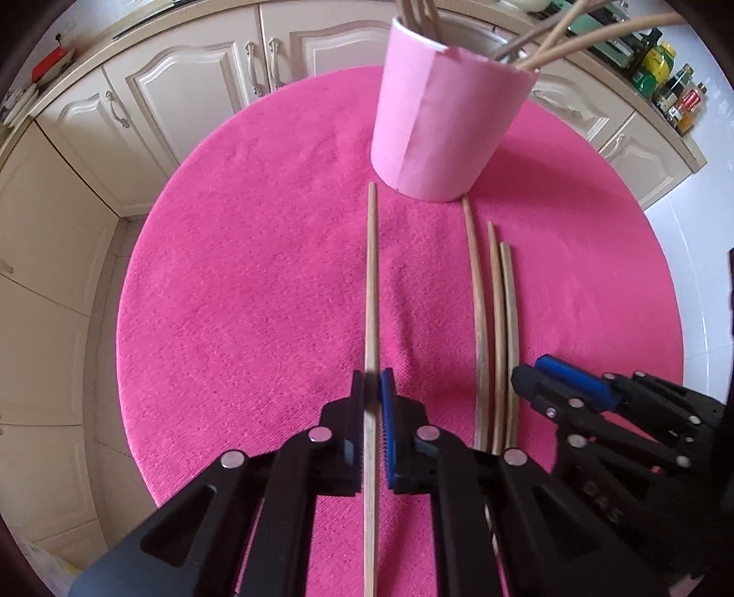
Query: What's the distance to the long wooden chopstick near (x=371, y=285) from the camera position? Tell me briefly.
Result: Approximately 15 centimetres.
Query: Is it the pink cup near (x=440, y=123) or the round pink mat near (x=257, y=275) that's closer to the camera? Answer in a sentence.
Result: The pink cup is nearer.
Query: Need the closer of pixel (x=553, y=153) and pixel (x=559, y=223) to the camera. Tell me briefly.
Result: Pixel (x=559, y=223), it seems.
